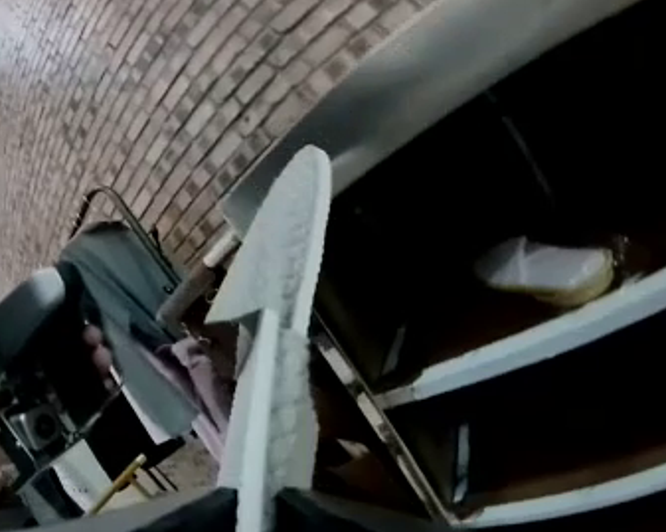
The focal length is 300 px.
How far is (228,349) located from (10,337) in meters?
0.36

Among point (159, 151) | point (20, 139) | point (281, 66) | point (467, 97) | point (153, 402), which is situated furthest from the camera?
point (20, 139)

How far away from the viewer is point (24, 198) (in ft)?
3.64

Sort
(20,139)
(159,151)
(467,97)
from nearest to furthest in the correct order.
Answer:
(467,97)
(159,151)
(20,139)

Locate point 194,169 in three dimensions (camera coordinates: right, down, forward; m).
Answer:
(-0.398, -0.308, 0.843)

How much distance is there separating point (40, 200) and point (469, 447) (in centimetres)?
195.2

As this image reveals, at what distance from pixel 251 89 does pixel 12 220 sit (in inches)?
68.63

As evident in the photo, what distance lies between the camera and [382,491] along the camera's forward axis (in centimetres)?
41.6

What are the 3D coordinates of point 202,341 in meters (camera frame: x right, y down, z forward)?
(-0.212, 0.118, 0.444)

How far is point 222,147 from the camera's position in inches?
31.71

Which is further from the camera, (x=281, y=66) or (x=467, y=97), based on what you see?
(x=281, y=66)

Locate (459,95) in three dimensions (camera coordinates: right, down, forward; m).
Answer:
(0.104, -0.138, 0.237)

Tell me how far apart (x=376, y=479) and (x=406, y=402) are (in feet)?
0.58

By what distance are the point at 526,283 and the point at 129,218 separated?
847 millimetres

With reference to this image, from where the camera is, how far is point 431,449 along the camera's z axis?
44.8 centimetres

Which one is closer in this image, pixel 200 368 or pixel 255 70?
pixel 200 368

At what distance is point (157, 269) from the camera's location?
2.546ft

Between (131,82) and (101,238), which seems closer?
(101,238)

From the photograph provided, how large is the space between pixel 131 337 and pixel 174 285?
20.1cm

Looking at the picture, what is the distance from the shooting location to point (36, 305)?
11.2 centimetres

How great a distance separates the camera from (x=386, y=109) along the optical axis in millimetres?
256

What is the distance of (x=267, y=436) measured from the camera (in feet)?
0.29

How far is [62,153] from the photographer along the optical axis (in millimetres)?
956
